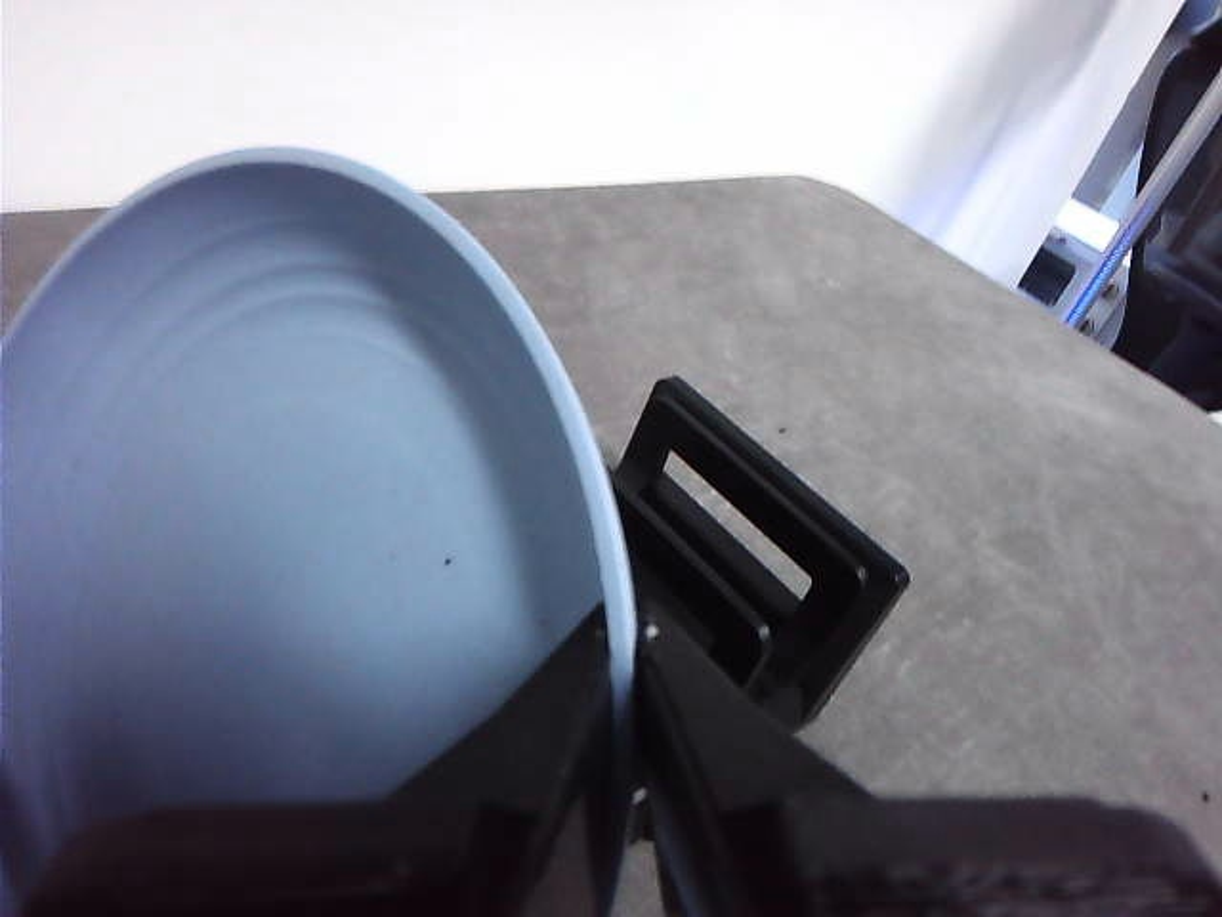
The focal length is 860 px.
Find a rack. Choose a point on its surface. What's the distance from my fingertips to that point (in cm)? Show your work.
Where the fingertips would meet: pixel (625, 635), depth: about 13.3 cm
Rack: pixel (774, 575), depth: about 31.3 cm
Ahead = object depth - fingertip depth = 31.3 - 13.3 = 18.0 cm
Right of the fingertips: about 5.4 cm
Down from the fingertips: about 1.5 cm
Distance = sqrt(ahead^2 + right^2 + down^2) = sqrt(18.0^2 + 5.4^2 + 1.5^2) = 18.9 cm
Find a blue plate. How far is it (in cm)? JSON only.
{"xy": [287, 535], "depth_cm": 16.8}
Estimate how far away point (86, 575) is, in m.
0.179
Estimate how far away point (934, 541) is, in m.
0.430
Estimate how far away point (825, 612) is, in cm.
29.0
